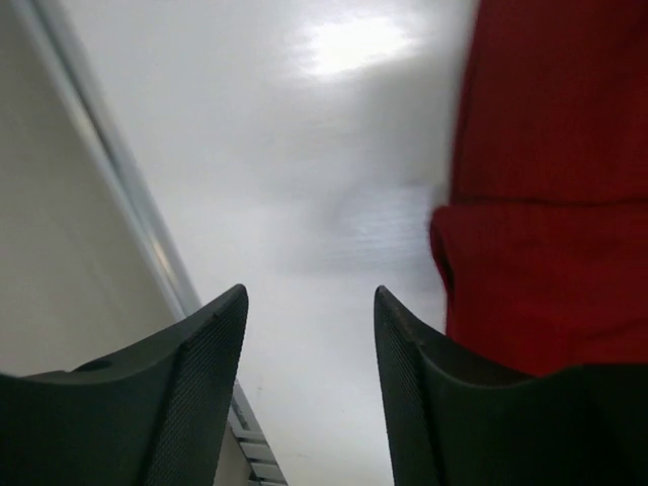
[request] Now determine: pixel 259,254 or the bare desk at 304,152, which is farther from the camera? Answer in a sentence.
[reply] Of pixel 259,254 and the bare desk at 304,152, the one sitting further away is pixel 259,254.
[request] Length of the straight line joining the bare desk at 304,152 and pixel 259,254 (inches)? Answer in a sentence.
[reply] The segment joining the bare desk at 304,152 and pixel 259,254 has a length of 2.6 inches.
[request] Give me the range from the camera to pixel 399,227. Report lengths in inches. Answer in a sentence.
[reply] The camera is separated from pixel 399,227 by 7.6 inches.
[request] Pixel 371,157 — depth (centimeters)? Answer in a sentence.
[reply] The distance between the lens and pixel 371,157 is 17.9 centimeters.
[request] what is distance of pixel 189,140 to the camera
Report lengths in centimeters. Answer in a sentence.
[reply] From the viewpoint of this photo, pixel 189,140 is 20.0 centimeters away.
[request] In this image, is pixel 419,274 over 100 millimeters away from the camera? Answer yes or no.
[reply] yes
